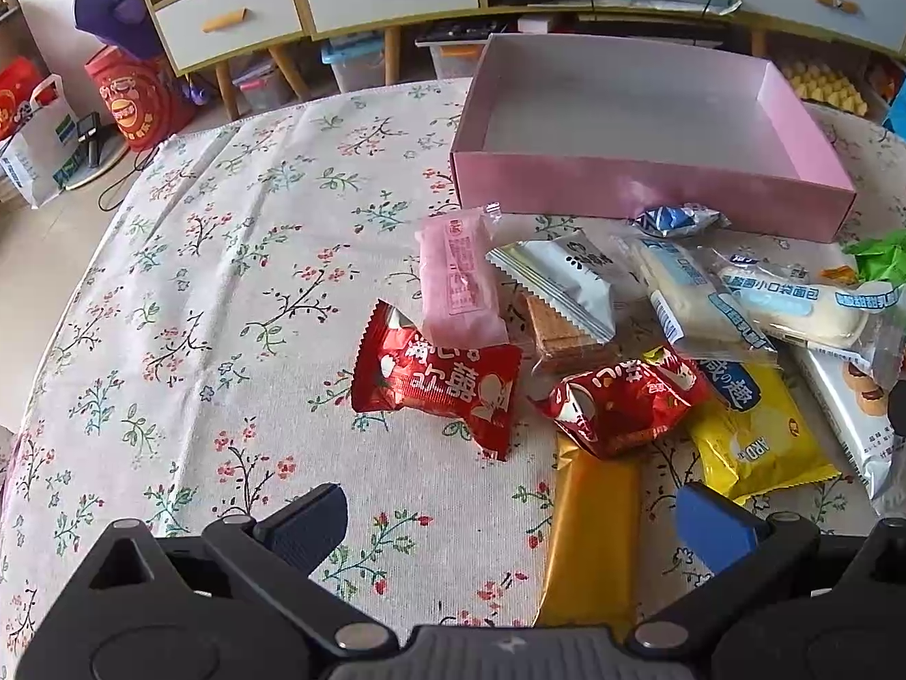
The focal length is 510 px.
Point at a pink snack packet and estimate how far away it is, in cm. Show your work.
Pixel: (455, 275)
Edge pixels: (421, 287), (493, 275)
Size in the image = sqrt((493 - 421)^2 + (287 - 275)^2) = 73 px
Physical size: about 3.5 cm
Distance from the camera = focal length * physical size / size in the image = 510 * 3.5 / 73 = 24.5 cm
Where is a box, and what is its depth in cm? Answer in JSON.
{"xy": [615, 128], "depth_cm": 34.9}
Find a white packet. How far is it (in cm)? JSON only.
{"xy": [702, 319], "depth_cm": 20.3}
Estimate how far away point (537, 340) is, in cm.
22.9
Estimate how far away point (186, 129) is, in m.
1.07
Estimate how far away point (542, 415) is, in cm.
22.8
